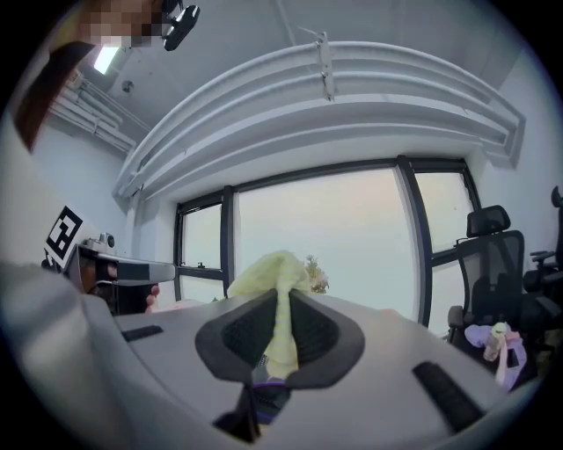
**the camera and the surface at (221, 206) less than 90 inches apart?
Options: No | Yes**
Yes

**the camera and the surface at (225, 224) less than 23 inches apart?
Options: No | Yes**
No

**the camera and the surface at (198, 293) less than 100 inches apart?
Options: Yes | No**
Yes

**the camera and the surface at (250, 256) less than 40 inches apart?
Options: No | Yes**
No

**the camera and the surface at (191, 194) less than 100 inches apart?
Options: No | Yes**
Yes

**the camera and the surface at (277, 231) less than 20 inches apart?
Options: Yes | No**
No

